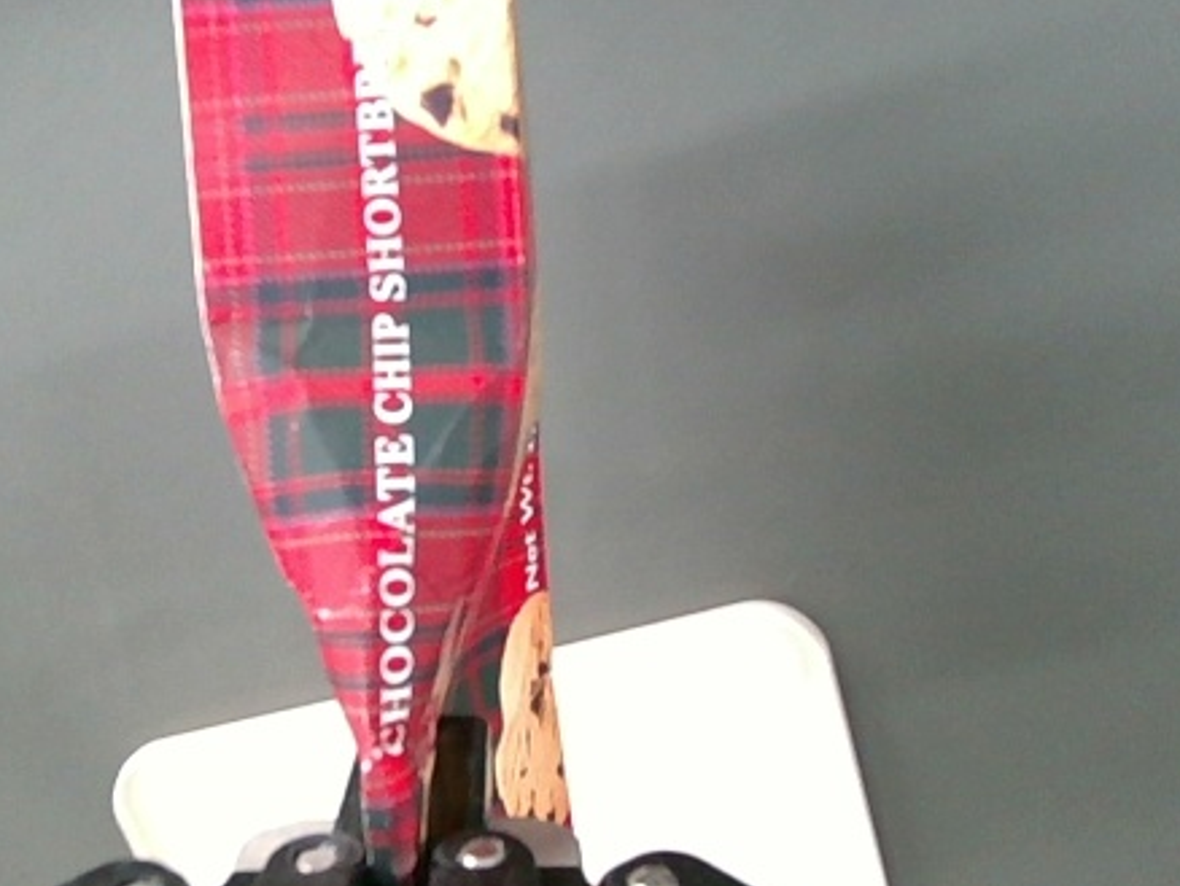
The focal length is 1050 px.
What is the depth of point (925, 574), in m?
0.484
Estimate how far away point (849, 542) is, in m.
0.483
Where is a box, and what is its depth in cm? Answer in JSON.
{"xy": [381, 329], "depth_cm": 12.7}
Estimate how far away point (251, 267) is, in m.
0.126
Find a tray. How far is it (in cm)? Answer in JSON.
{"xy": [726, 763], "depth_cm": 51.5}
